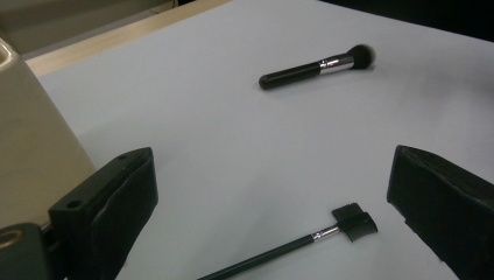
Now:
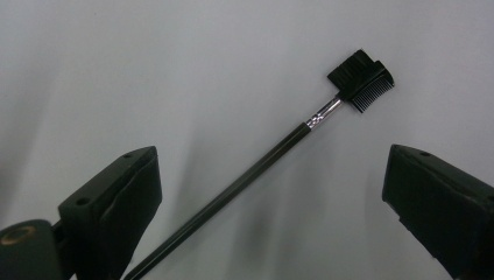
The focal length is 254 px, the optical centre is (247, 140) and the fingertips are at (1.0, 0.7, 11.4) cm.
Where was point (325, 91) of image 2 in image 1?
[328, 220]
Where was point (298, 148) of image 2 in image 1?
[301, 252]
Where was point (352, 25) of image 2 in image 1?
[351, 187]
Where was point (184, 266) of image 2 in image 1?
out of view
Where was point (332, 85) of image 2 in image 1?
[333, 217]
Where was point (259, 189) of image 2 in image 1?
[264, 273]
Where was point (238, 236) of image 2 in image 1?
out of view
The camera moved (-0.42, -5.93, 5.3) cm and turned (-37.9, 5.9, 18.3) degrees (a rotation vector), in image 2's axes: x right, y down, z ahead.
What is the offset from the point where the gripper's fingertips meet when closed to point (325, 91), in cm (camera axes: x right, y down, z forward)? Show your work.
In image 1: (328, 220)
Lens distortion: small
With the camera's turn undone = (328, 220) rotated by (37.9, -5.9, -18.3) degrees = (296, 22)
Shift in y = 22 - 91 = -69 px
Pixels from centre = 22 - 140 = -118 px
Depth = (focal length * move down - pixels from centre * move ahead) / shift = (254 * (-5.93) - (-118) * 5.3) / (-69) = (-1506.22 - (-625.4)) / (-69) = -880.82 / (-69) = 12.8 cm
Right of the camera = (x - centre x) * depth / focal length = (325 - 247) * 12.8 / 254 = 3.9 cm
Down from the camera = (y - centre y) * depth / focal length = (91 - 140) * 12.8 / 254 = -2.5 cm
From the fingertips = (right, down, depth) - fingertips = (3.9, -2.5, 12.8) - (1.0, 0.7, 11.4) = (2.9, -3.2, 1.4) cm
Is that point where the fingertips would close? no
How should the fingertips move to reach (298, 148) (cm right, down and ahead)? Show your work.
In image 1: (301, 252)
Lens distortion: small
With the camera's turn undone = (301, 252) rotated by (37.9, -5.9, -18.3) degrees = (276, 61)
Shift in y = 61 - 148 = -87 px
Pixels from centre = 61 - 140 = -79 px
Depth = (focal length * move down - pixels from centre * move ahead) / shift = (254 * (-5.93) - (-79) * 5.3) / (-87) = (-1506.22 - (-418.7)) / (-87) = -1087.52 / (-87) = 12.5 cm
Right of the camera = (x - centre x) * depth / focal length = (298 - 247) * 12.5 / 254 = 2.5 cm
Down from the camera = (y - centre y) * depth / focal length = (148 - 140) * 12.5 / 254 = 0.4 cm
From the fingertips = (right, down, depth) - fingertips = (2.5, 0.4, 12.5) - (1.0, 0.7, 11.4) = (1.5, -0.3, 1.1) cm
Is that point where the fingertips would close? maybe
